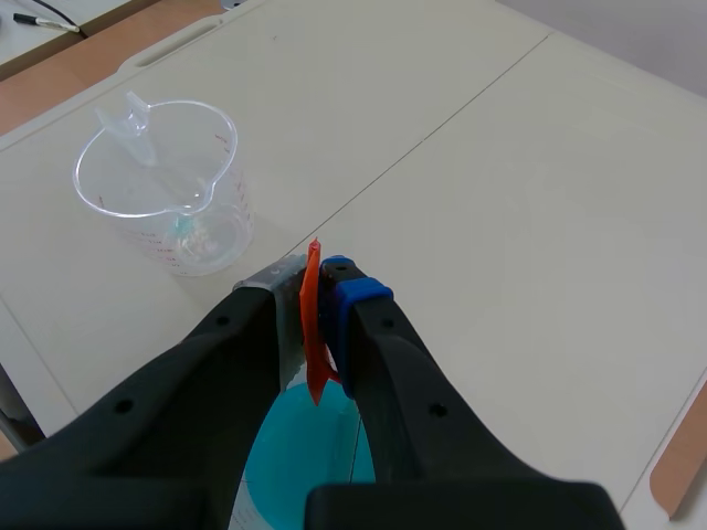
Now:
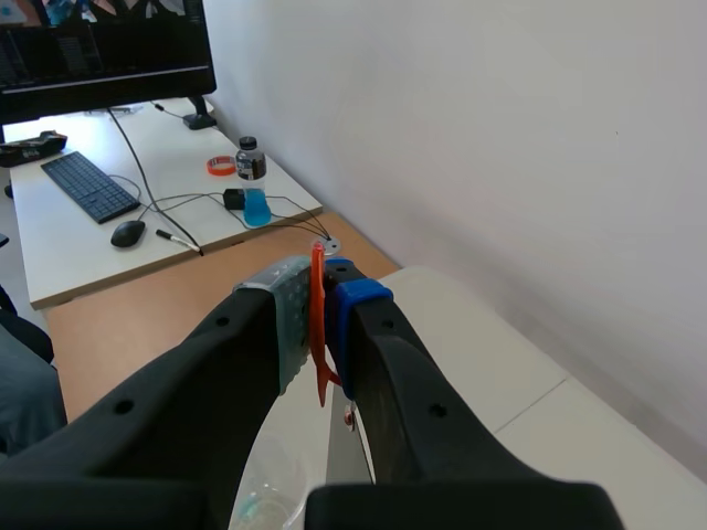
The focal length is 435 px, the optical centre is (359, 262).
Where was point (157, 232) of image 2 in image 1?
[15, 18]
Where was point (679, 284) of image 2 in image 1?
out of view
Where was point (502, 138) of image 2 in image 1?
out of view
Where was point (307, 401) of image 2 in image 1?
[234, 110]
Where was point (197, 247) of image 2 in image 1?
[75, 27]
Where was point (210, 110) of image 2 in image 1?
out of view
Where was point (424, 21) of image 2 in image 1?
out of view
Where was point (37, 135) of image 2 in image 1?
out of view
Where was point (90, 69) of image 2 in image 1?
out of view
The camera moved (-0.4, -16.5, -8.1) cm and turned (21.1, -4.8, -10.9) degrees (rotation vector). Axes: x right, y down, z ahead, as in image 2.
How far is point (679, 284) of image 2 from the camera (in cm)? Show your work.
Same point in image 1: out of view, so can't triangulate
Estimated depth ≈ 51.8 cm
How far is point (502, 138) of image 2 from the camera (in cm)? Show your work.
Same point in image 1: out of view, so can't triangulate
Estimated depth ≈ 66.3 cm
